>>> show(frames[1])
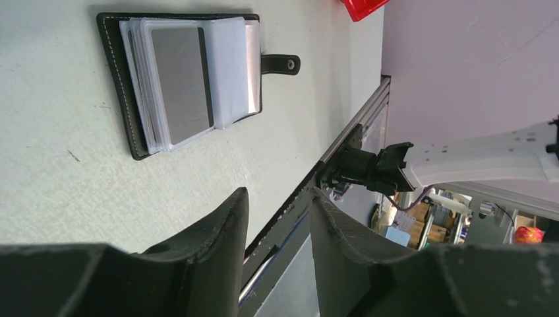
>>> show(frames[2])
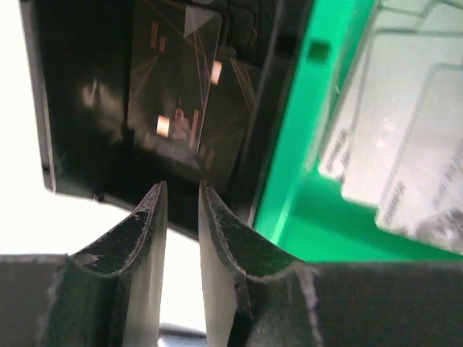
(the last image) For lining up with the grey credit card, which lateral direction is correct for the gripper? right
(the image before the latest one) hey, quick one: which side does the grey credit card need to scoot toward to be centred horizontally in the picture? right
